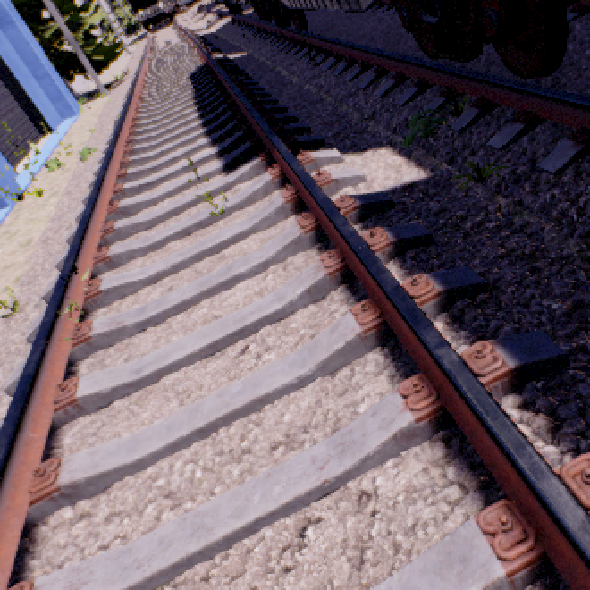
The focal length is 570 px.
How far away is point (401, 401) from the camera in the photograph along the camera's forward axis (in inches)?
91.3

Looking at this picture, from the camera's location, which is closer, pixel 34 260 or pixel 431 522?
pixel 431 522

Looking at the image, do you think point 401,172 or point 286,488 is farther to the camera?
point 401,172

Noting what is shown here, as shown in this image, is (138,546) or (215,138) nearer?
(138,546)

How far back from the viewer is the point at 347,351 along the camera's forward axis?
115 inches

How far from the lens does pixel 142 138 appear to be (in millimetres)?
10492

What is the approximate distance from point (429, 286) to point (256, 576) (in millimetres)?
1570

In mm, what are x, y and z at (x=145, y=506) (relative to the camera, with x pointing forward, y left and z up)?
(2739, 663, -984)

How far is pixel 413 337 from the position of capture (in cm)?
256

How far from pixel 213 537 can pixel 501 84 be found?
430 centimetres

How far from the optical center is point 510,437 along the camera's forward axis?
1693 millimetres

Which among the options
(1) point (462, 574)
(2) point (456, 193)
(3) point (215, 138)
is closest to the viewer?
(1) point (462, 574)

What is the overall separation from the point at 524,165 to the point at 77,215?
18.7 feet

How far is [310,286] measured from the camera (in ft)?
11.8

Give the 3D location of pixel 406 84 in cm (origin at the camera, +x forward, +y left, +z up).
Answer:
(699, -139, 251)

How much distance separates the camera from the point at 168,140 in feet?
32.2

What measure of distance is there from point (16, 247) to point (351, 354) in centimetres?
690

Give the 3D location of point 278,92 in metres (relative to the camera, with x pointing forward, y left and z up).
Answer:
(10.15, 0.18, 3.37)

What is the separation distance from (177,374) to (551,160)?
2854 mm

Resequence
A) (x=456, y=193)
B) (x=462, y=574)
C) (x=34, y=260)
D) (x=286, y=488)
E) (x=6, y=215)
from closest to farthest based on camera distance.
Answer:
1. (x=462, y=574)
2. (x=286, y=488)
3. (x=456, y=193)
4. (x=34, y=260)
5. (x=6, y=215)

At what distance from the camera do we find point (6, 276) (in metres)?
7.56

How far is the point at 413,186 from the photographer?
4.61 metres

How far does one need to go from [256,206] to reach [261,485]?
3.58 metres
